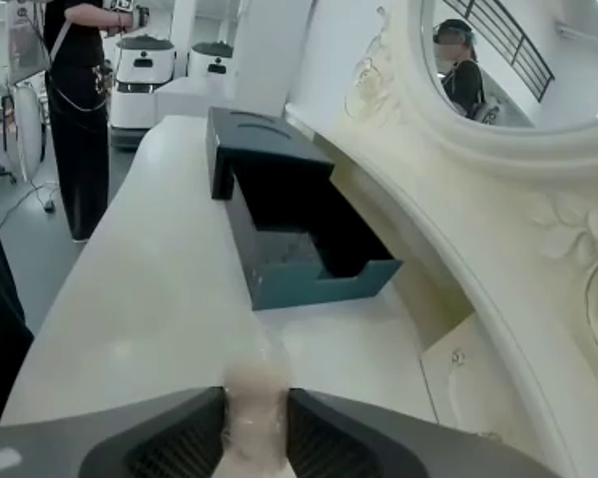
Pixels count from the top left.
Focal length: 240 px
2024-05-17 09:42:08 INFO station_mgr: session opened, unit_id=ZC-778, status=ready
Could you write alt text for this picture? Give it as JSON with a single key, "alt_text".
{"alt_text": "Wrist-camera view of a gripper over a white tabletop with a dark open box next to an ornate cream mirror frame, and a person in black standing in the background."}
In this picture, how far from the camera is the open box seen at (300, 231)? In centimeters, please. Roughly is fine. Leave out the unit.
33
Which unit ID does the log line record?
The log line records the unit ID ZC-778.
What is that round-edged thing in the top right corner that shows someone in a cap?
A mirror with an ornate frame.
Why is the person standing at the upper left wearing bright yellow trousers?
The trousers are black, not yellow.
